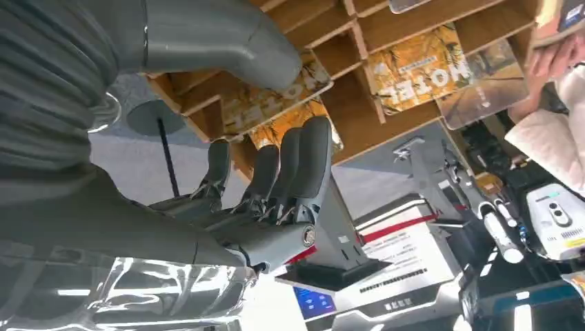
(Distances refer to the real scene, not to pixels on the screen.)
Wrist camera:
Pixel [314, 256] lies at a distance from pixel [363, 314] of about 6.38 meters.
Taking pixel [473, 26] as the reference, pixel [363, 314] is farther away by 6.53 meters.
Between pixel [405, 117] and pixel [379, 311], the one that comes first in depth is pixel [405, 117].
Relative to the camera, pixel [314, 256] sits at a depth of 1.27 meters.
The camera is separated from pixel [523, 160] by 1.67 meters.
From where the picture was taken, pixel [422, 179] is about 3.23 meters away.
